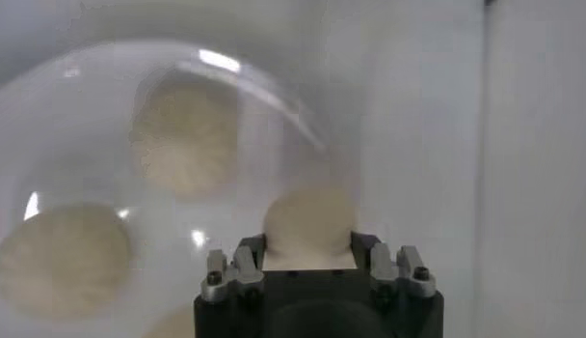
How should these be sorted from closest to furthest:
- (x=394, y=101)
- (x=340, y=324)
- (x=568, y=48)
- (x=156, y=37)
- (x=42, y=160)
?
1. (x=340, y=324)
2. (x=42, y=160)
3. (x=156, y=37)
4. (x=394, y=101)
5. (x=568, y=48)

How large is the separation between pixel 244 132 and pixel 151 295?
0.512 ft

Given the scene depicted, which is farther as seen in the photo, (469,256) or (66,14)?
(469,256)

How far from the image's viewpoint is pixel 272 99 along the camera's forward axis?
27.4 cm

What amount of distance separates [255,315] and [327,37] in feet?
0.84

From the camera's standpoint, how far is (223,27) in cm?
28.4

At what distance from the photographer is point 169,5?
27.5 centimetres

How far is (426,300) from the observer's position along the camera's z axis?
0.15 m

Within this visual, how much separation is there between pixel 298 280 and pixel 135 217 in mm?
167

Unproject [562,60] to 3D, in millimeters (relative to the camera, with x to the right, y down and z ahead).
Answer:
(319, -128, 366)

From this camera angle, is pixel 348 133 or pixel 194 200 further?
pixel 348 133

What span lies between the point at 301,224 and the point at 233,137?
0.311 feet

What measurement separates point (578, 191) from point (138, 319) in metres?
0.49

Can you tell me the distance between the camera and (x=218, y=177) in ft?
0.88

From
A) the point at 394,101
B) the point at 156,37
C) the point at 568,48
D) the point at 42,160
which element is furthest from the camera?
the point at 568,48

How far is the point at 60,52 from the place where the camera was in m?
0.26

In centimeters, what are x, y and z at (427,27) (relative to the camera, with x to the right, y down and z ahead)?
(14.1, -14.8, 32.9)

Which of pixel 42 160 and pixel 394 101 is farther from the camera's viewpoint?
pixel 394 101

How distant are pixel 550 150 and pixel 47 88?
496mm

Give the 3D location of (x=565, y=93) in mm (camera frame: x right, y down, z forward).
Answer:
(323, -90, 365)

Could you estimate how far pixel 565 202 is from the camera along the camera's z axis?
361 mm

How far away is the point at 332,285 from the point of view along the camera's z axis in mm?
156

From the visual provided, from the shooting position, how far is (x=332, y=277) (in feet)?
0.53
